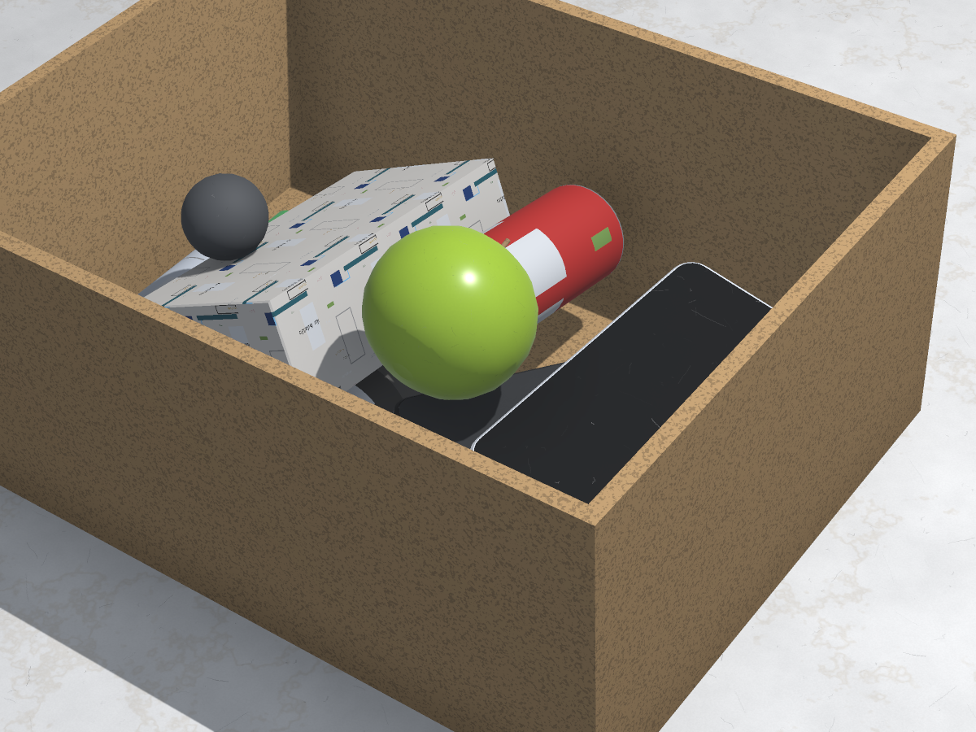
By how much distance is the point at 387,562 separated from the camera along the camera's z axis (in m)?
0.892

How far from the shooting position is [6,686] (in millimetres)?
967

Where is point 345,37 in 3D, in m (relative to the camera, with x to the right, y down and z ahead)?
(-0.078, -0.181, 1.172)

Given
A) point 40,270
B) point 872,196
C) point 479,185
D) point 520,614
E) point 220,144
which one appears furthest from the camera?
point 220,144

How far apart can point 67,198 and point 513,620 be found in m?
0.368

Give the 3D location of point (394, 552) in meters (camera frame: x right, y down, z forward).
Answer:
(-0.039, 0.077, 0.884)

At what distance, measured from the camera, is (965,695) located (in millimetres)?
943

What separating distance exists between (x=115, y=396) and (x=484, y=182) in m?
0.240

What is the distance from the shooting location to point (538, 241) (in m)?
1.044

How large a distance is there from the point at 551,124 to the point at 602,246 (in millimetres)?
78

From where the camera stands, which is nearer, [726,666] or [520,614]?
[520,614]

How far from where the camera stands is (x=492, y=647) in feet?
2.890

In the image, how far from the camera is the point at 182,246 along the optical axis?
3.867 ft

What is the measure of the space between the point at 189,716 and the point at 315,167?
1.342ft

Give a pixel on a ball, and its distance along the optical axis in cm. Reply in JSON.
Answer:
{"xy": [224, 216], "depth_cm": 102.4}

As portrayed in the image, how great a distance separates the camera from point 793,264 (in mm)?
1068

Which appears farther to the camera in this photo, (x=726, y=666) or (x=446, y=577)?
(x=726, y=666)

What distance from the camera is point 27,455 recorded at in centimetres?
103.1
